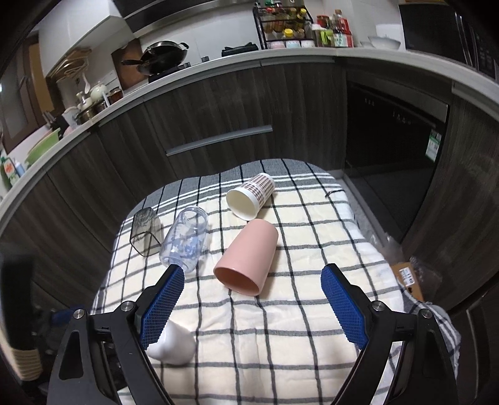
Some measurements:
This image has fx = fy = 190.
In pixel coordinates with the origin at the top-left and y increasing downward, which has the smaller y value: the patterned paper cup at pixel (246,198) or the pink cup at pixel (243,267)? The patterned paper cup
Which of the patterned paper cup at pixel (246,198) or the pink cup at pixel (243,267) leaves more empty space between itself and the bottom of the image? The patterned paper cup
